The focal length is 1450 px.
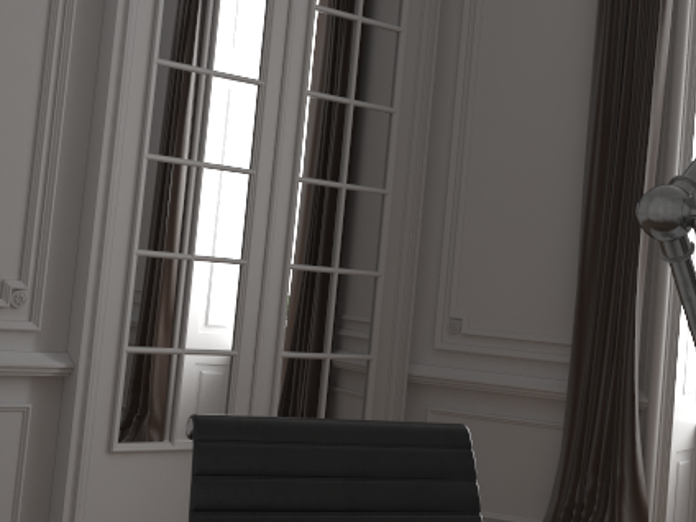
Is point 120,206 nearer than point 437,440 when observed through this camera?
No

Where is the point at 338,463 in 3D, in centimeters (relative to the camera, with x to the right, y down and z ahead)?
(-1, 31, 227)

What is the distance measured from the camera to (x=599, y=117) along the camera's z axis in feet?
18.4

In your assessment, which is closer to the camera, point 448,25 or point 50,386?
point 50,386

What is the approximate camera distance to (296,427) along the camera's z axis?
227 cm

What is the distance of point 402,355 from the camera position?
19.6 feet

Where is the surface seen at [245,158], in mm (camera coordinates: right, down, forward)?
(-374, -380, 5376)

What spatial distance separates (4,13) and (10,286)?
88 centimetres

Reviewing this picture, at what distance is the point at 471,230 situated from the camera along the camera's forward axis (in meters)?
5.98

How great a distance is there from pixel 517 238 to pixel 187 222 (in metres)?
1.41

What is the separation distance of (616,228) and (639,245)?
120 millimetres

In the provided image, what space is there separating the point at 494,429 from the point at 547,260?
2.34 feet

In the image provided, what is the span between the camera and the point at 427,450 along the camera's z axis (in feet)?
7.68

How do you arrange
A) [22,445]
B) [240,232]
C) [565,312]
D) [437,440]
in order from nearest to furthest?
[437,440], [22,445], [240,232], [565,312]

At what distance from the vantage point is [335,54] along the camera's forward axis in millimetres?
5654

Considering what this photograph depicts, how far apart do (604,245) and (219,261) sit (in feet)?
4.88

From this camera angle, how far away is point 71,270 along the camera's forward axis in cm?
496

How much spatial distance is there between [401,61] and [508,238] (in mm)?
844

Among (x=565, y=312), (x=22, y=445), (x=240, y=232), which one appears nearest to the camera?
(x=22, y=445)

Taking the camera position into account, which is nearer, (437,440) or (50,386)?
(437,440)

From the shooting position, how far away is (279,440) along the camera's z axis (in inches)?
88.4

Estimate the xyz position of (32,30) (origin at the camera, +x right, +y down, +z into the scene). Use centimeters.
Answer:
(-103, -76, 481)

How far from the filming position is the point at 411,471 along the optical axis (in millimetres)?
2316
